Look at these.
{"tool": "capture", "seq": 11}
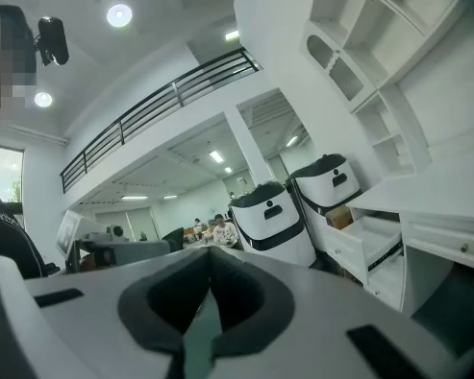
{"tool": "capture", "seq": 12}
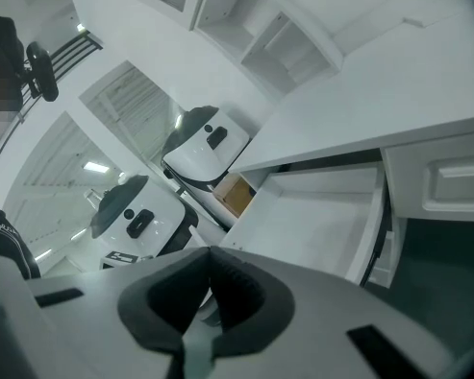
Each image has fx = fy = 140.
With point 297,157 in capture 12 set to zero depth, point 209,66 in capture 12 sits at fifty-five centimetres.
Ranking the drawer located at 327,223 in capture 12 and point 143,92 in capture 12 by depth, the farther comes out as point 143,92 in capture 12.
